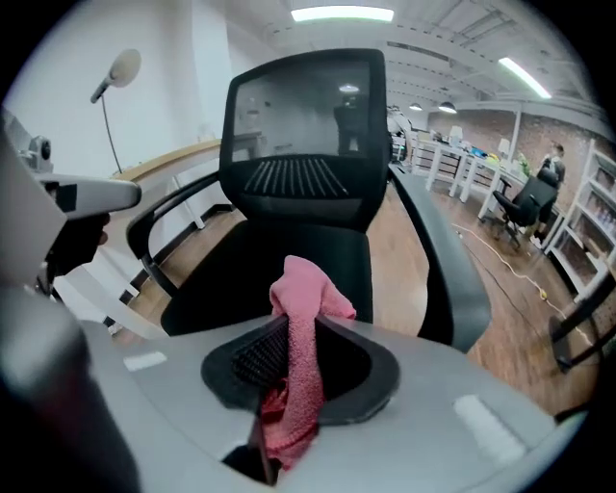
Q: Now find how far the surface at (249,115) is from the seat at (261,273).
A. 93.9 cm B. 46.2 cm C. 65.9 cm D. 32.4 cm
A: B
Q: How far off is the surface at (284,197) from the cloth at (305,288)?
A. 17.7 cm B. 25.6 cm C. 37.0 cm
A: C
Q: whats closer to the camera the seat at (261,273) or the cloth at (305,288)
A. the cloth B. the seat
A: A
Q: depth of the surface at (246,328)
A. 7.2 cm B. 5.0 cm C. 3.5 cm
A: A
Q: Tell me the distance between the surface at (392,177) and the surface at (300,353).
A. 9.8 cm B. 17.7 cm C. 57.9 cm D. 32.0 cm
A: D
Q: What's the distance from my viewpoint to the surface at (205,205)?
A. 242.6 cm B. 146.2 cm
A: B
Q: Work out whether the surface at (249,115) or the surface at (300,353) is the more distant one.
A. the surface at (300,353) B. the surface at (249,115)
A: B
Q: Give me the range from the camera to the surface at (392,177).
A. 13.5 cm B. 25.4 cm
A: B
